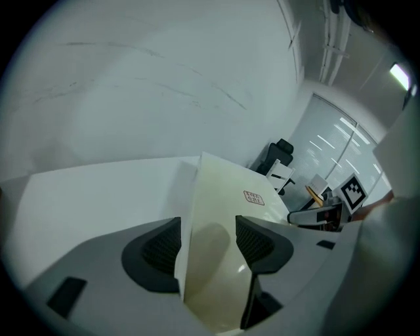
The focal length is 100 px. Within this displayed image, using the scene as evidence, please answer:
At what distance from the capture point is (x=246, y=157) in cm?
136.2

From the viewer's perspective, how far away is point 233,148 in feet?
3.183

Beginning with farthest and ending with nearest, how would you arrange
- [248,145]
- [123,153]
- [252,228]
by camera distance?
[248,145] > [123,153] > [252,228]

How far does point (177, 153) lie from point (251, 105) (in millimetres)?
720

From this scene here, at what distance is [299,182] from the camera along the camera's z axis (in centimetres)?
168.7

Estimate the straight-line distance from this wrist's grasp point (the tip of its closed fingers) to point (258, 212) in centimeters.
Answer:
7.0

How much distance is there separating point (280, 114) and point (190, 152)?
1.600 metres

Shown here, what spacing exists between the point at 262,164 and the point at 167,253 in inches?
83.18

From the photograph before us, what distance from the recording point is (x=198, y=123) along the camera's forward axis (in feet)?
1.724

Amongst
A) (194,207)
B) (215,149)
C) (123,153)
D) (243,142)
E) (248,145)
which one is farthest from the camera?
(248,145)

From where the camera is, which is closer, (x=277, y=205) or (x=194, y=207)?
(x=194, y=207)

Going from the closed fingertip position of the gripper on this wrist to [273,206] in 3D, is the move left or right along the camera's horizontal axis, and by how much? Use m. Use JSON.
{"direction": "right", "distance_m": 0.107}

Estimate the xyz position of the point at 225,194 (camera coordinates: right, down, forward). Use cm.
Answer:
(2.3, 3.5, 13.6)

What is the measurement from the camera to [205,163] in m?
0.174

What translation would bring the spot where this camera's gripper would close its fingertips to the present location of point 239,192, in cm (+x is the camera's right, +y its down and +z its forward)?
(3.7, -1.8, 3.7)

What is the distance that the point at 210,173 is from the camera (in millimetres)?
155

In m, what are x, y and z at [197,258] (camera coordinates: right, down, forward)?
(-0.011, 0.079, 0.070)

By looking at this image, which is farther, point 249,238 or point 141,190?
point 141,190

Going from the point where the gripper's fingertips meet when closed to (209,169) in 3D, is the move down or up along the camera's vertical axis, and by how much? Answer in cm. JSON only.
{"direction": "up", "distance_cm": 5.3}

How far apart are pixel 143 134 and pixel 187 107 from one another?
0.241 m

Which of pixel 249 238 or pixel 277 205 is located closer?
pixel 249 238

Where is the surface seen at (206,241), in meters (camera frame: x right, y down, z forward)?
(-0.004, 0.072, 0.087)

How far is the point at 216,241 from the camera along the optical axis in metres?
0.089

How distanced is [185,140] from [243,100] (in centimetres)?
52.9

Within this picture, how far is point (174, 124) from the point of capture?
0.438 m

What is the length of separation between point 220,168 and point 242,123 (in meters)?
0.775

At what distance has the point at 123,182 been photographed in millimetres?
171
